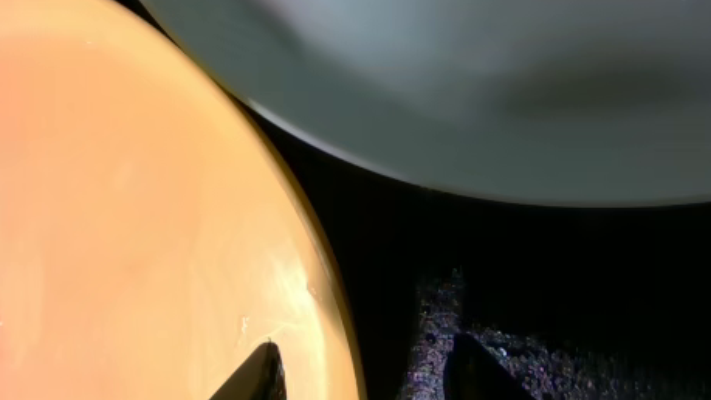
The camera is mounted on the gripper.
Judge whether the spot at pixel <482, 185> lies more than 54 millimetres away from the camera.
yes
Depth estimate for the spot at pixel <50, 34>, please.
104 millimetres
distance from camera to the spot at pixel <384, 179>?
104 millimetres
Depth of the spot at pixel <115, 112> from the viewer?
104 millimetres
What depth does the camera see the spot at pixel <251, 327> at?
102 millimetres
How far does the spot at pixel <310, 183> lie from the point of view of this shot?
110 millimetres
